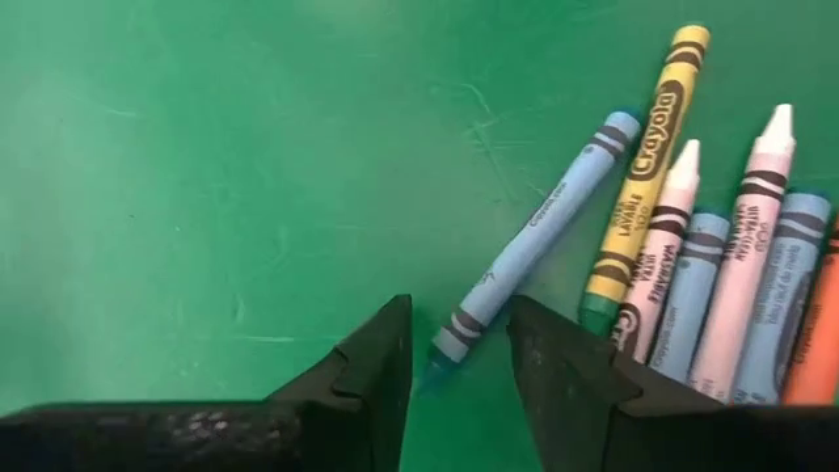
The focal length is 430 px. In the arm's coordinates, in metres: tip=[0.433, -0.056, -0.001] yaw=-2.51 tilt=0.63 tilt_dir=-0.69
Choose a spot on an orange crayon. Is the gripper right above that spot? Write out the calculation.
Orange crayon: at (814, 367)
Where the gripper would land: (462, 313)
Offset right in the picture ≈ 0.076 m
Offset up in the picture ≈ -0.013 m
Picture right, in the arm's axes = (cos(yaw), sin(yaw)) = (cos(-2.51), sin(-2.51)) = (-0.807, -0.590)
Picture up, in the arm's axes = (-sin(yaw), cos(yaw)) = (0.590, -0.807)
Move = offset right × picture right + offset up × picture up = 0.076 × (-0.807, -0.590) + (-0.013) × (0.590, -0.807) = (-0.069, -0.034) m
New position = tip + move = (0.433, -0.056) + (-0.069, -0.034) = (0.364, -0.090) m
Length of the move = √((-0.069)² + (-0.034)²) = 0.077 m
Lined up (within 0.02 m)? 0.077 ≥ 0.02, so no
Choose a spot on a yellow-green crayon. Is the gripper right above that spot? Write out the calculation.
Yellow-green crayon: at (610, 279)
Where the gripper would land: (462, 313)
Offset right in the picture ≈ 0.035 m
Offset up in the picture ≈ 0.008 m
Picture right, in the arm's axes = (cos(yaw), sin(yaw)) = (cos(-2.51), sin(-2.51)) = (-0.807, -0.590)
Picture up, in the arm's axes = (-sin(yaw), cos(yaw)) = (0.590, -0.807)
Move = offset right × picture right + offset up × picture up = 0.035 × (-0.807, -0.590) + 0.008 × (0.590, -0.807) = (-0.024, -0.027) m
New position = tip + move = (0.433, -0.056) + (-0.024, -0.027) = (0.409, -0.083) m
Length of the move = √((-0.024)² + (-0.027)²) = 0.036 m
Lined up (within 0.02 m)? 0.036 ≥ 0.02, so no
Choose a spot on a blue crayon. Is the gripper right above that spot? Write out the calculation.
Blue crayon: at (805, 209)
Where the gripper would land: (462, 313)
Offset right in the picture ≈ 0.080 m
Offset up in the picture ≈ 0.022 m
Picture right, in the arm's axes = (cos(yaw), sin(yaw)) = (cos(-2.51), sin(-2.51)) = (-0.807, -0.590)
Picture up, in the arm's axes = (-sin(yaw), cos(yaw)) = (0.590, -0.807)
Move = offset right × picture right + offset up × picture up = 0.080 × (-0.807, -0.590) + 0.022 × (0.590, -0.807) = (-0.052, -0.065) m
New position = tip + move = (0.433, -0.056) + (-0.052, -0.065) = (0.381, -0.121) m
Length of the move = √((-0.052)² + (-0.065)²) = 0.083 m
Lined up (within 0.02 m)? 0.083 ≥ 0.02, so no
